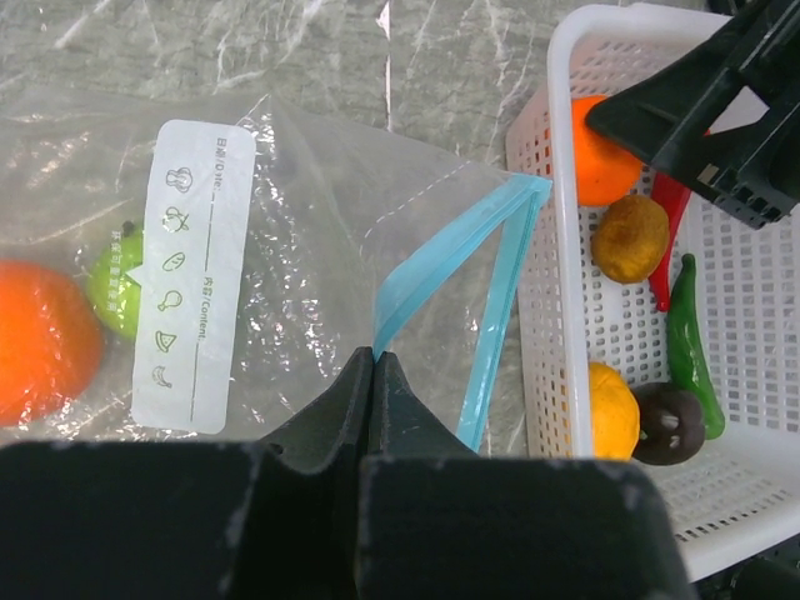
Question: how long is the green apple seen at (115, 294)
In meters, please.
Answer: 0.054

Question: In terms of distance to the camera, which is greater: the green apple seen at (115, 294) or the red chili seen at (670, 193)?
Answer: red chili

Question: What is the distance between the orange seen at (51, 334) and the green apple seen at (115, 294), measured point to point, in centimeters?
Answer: 3.4

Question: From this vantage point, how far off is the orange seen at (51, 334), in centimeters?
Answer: 23.4

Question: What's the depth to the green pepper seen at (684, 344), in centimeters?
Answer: 40.3

